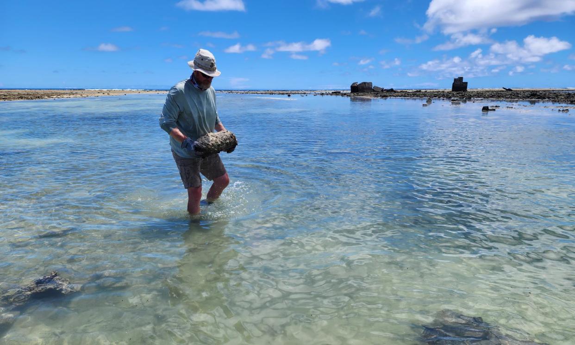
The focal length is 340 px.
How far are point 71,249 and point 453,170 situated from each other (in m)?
9.62

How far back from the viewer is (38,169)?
10.3 m

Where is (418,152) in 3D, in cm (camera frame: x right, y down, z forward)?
(507, -79, 1319)

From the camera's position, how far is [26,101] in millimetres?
53812

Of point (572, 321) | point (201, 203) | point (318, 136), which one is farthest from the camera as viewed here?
point (318, 136)

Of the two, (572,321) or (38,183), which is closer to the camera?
(572,321)

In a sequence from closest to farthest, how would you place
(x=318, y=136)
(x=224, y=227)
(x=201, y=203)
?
(x=224, y=227) < (x=201, y=203) < (x=318, y=136)

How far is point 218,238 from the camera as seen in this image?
5664 millimetres

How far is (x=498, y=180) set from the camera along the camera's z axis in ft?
29.1

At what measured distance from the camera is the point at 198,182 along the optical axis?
614cm

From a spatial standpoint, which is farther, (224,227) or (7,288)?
(224,227)

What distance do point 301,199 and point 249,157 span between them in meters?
5.43

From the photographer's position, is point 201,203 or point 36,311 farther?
point 201,203

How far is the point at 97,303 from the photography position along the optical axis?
3912 mm

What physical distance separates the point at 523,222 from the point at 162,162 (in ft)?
33.9

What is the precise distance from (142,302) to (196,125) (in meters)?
2.98

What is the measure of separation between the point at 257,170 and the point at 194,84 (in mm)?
5215

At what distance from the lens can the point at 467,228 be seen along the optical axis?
5.99m

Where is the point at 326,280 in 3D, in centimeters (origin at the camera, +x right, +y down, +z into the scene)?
(51, 141, 443)

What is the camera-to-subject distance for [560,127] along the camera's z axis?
19.7 meters

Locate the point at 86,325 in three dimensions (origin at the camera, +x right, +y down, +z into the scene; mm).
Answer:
(-2090, 1592, 3535)

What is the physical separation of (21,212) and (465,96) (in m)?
67.1

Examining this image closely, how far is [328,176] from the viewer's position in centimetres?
979
